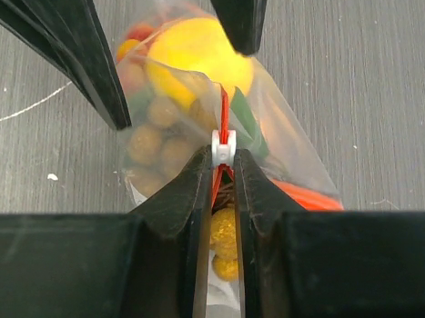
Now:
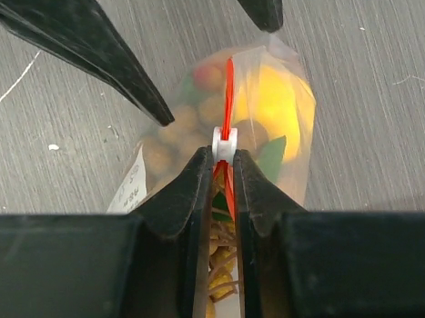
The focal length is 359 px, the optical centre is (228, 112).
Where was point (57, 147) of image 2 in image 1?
[56, 178]
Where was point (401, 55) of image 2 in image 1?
[381, 179]
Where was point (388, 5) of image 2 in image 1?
[377, 133]
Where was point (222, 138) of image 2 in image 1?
moved
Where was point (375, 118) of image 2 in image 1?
hidden
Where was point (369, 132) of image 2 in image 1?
hidden
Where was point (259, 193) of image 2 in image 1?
on the gripper
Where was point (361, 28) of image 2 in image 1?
[354, 146]
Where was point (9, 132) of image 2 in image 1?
[13, 148]
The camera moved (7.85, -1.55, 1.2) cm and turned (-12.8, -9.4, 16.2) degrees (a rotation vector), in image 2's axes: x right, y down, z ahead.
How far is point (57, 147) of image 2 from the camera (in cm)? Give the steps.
Same point in image 1: (56, 178)
Lens distortion: small
Corrected for the turn = (56, 178) rotated by (12.8, 9.4, -16.2) degrees = (139, 130)
Disparity in x = 139 − 57 = 82 px
Pixels from centre = 139 − 228 = -89 px
Depth = (focal length × move right − pixels from centre × move ahead) / disparity = (359 × 7.85 − (-89) × 1.2) / 82 = (2818.15 − (-106.8)) / 82 = 2924.95 / 82 = 35.7 cm
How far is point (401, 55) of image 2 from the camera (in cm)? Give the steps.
Same point in image 1: (381, 179)
Lens distortion: small
Corrected for the turn = (381, 179) rotated by (12.8, 9.4, -16.2) degrees = (458, 43)
Disparity in x = 458 − 401 = 57 px
Pixels from centre = 458 − 228 = 230 px
Depth = (focal length × move right − pixels from centre × move ahead) / disparity = (359 × 7.85 − 230 × 1.2) / 57 = (2818.15 − 276) / 57 = 2542.15 / 57 = 44.6 cm
